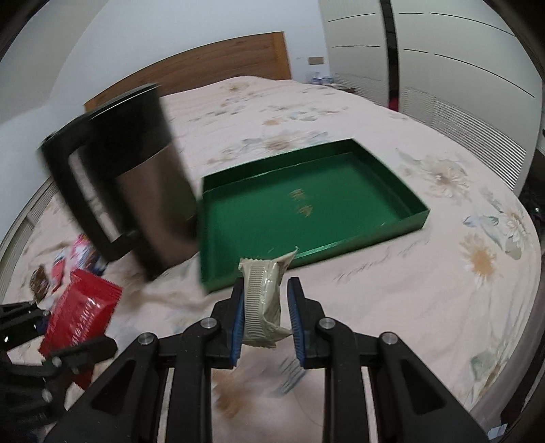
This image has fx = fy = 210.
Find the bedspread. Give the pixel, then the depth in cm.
(392, 290), 18.2cm
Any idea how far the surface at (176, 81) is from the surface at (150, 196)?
167.3cm
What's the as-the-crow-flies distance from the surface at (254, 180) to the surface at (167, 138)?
18.4cm
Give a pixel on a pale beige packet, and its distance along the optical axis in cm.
(264, 300), 9.2cm
